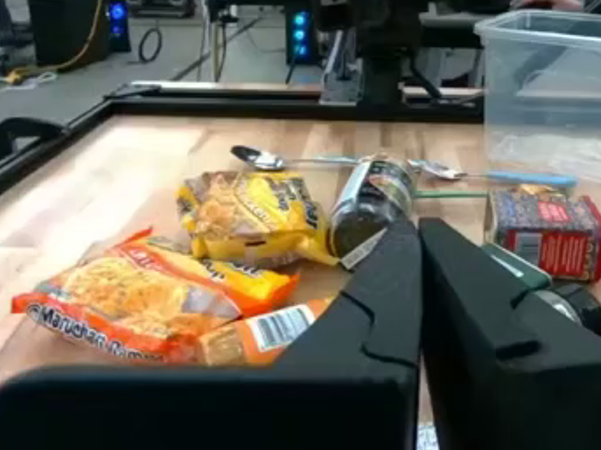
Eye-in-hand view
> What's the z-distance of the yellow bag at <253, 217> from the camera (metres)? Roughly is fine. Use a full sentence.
The camera is separated from the yellow bag at <253, 217> by 0.41 metres.
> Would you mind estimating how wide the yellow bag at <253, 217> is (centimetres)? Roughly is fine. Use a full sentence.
The true width of the yellow bag at <253, 217> is 11 centimetres.
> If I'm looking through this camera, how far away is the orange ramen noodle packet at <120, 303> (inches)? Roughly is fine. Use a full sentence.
In this image, the depth of the orange ramen noodle packet at <120, 303> is roughly 13 inches.
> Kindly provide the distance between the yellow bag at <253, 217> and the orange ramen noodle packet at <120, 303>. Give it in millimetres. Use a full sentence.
Between the yellow bag at <253, 217> and the orange ramen noodle packet at <120, 303>, the distance is 110 millimetres.
